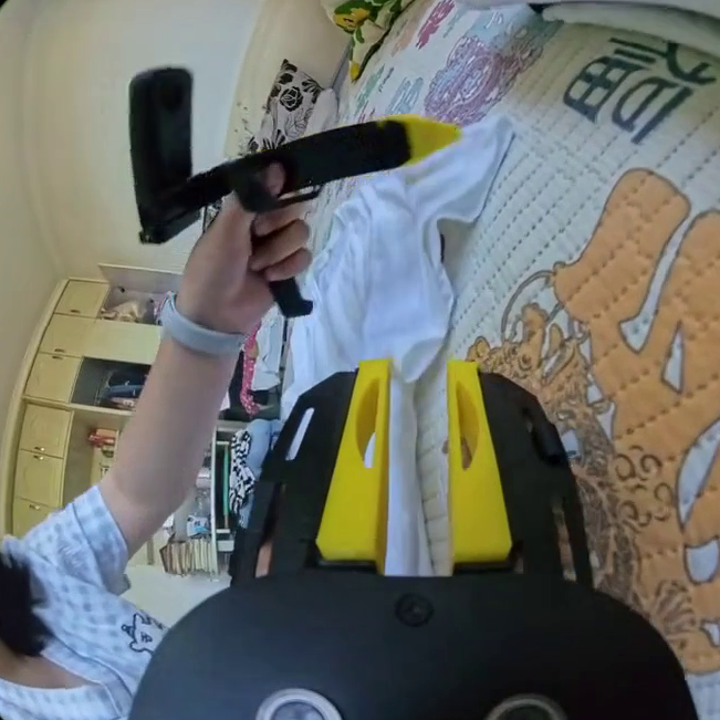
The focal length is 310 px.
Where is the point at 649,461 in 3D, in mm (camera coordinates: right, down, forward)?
(110, 40, 81)

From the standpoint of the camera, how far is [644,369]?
8.9 centimetres

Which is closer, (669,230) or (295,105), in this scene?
(669,230)

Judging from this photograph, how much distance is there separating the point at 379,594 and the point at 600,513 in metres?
0.113

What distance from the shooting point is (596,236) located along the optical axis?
116 mm

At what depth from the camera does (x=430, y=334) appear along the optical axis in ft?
0.772

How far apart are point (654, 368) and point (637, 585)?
0.300 ft

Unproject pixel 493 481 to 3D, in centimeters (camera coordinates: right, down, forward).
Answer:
(3.2, 3.0, 6.7)

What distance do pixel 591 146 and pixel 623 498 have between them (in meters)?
0.183

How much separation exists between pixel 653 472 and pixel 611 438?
0.94 inches

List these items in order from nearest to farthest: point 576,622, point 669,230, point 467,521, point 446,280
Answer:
point 576,622
point 467,521
point 669,230
point 446,280

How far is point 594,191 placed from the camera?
11.7cm

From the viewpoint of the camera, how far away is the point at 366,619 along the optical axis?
0.042 metres

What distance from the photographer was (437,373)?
22.6cm

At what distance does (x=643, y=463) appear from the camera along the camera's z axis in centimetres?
8.4

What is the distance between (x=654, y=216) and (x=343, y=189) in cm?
64.6

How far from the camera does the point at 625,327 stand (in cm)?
9.9

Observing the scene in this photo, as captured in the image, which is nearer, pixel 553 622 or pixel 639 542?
pixel 553 622

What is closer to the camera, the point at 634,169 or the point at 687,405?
the point at 687,405

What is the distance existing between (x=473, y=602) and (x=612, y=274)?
14.1cm

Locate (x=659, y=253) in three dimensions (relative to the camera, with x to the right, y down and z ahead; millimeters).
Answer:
(122, -47, 85)

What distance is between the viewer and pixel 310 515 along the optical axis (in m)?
0.067

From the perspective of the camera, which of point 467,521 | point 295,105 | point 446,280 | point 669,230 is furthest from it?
point 295,105
